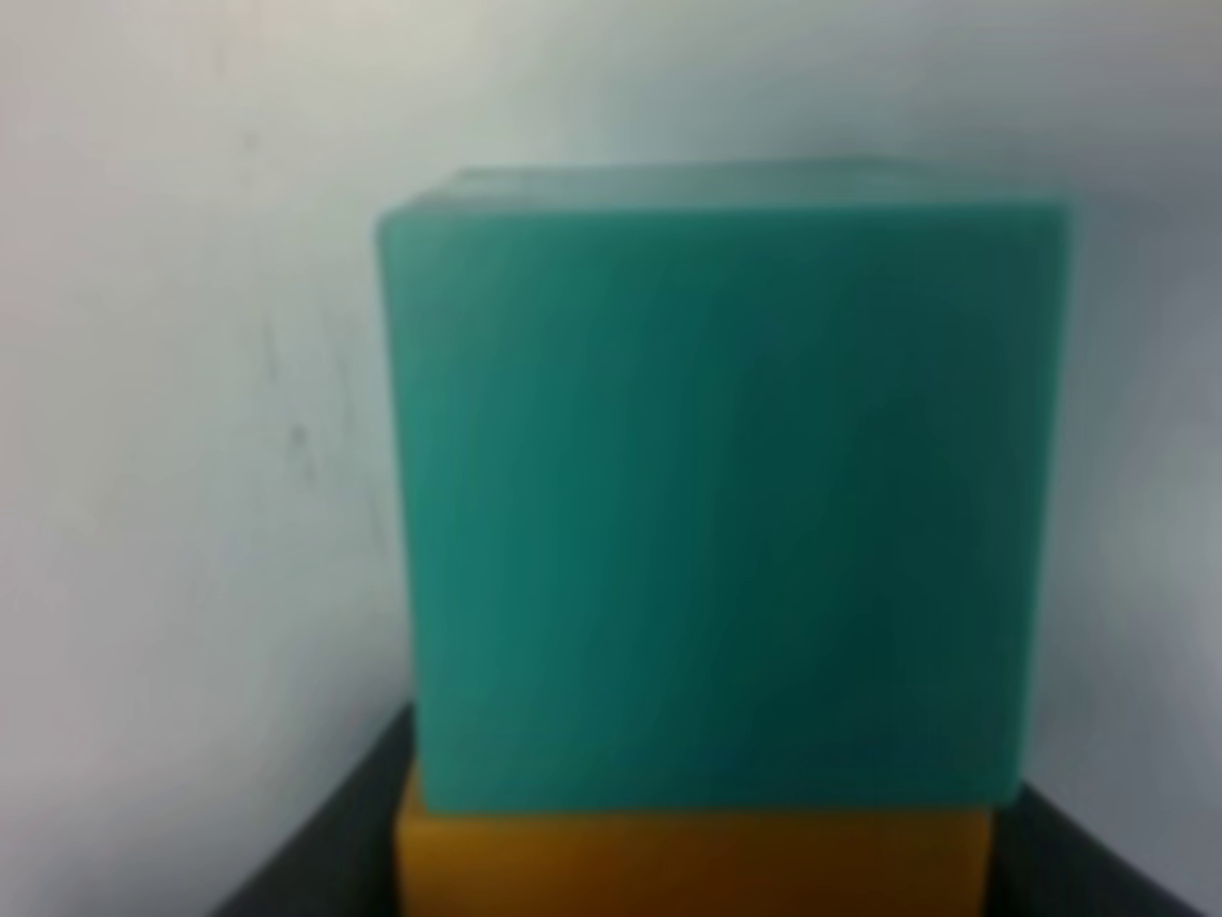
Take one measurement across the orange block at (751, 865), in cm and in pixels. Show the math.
True size ≈ 4.7 cm
Edges: (398, 847), (984, 878)
Apparent size = √((984 − 398)² + (878 − 847)²) = 587 px
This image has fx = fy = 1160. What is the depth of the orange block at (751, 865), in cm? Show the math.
Distance from the camera = focal length × true size ÷ apparent size = 1160 × 4.7 ÷ 587 = 9.3 cm
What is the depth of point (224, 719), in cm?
13.6
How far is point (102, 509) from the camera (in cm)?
12.9
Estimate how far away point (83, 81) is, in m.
0.119
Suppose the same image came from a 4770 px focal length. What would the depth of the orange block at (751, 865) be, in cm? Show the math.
Distance from the camera = focal length × true size ÷ apparent size = 4770 × 4.7 ÷ 587 = 38.2 cm
